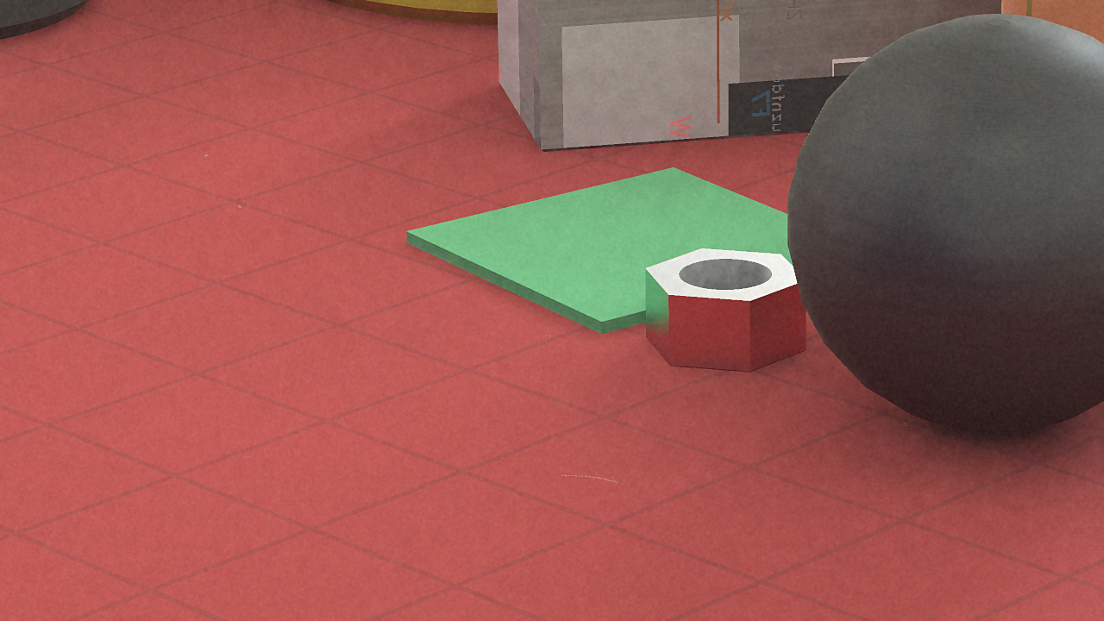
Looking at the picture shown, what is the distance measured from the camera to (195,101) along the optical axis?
0.947m

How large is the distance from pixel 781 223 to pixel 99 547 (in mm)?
190

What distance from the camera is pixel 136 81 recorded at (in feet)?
3.153

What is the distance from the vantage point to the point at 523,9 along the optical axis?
915 millimetres

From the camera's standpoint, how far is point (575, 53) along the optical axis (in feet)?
2.962

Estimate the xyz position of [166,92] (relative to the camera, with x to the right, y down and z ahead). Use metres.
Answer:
(-0.083, -0.047, 0.953)

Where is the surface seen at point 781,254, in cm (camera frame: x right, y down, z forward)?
(4.4, -1.1, 84.0)

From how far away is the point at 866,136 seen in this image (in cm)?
73.1

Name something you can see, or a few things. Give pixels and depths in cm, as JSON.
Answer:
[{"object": "ball", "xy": [962, 222], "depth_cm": 71.9}, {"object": "tile", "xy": [603, 241], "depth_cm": 84.9}]

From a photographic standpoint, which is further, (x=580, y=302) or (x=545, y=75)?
(x=545, y=75)

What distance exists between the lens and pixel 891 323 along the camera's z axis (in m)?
0.730

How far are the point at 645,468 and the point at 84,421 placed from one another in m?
0.100

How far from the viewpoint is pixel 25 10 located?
3.249 ft

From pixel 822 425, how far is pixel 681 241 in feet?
0.308

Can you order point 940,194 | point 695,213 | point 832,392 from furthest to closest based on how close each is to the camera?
point 695,213 → point 832,392 → point 940,194

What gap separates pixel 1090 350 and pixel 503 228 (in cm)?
16.3

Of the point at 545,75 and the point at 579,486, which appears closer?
the point at 579,486

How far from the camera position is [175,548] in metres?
0.717
